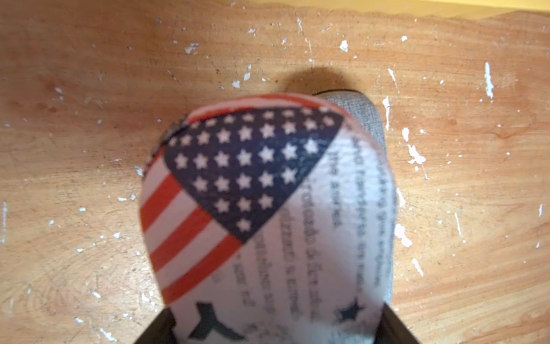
farther item, pixel (89, 99) vs pixel (465, 31): pixel (465, 31)
pixel (69, 261) depth from viewpoint (mm): 162
nearer the camera, pixel (165, 288) or pixel (42, 90): pixel (165, 288)
pixel (41, 292) vs pixel (383, 92) farther: pixel (383, 92)
